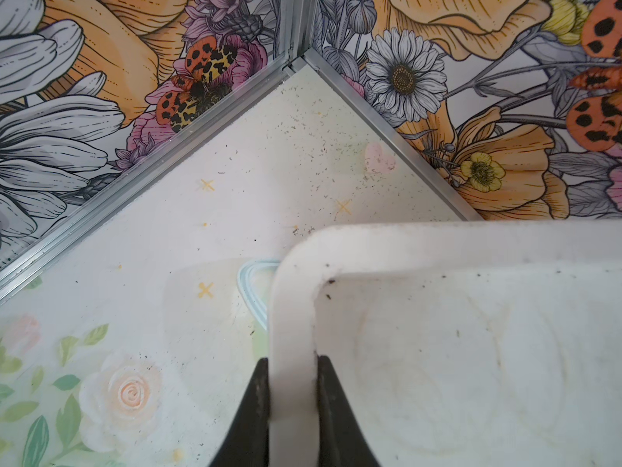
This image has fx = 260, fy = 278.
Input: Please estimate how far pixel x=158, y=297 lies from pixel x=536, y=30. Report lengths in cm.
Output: roughly 48.2 cm
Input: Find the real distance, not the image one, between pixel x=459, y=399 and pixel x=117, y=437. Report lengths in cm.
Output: roughly 36.7 cm
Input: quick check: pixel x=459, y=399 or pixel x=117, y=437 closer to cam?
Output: pixel x=459, y=399
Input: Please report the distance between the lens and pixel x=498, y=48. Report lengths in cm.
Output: roughly 27.4 cm
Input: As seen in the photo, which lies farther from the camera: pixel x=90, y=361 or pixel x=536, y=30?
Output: pixel x=90, y=361
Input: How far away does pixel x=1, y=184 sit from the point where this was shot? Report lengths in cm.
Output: roughly 25.1 cm
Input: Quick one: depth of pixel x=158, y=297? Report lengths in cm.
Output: roughly 32.8 cm
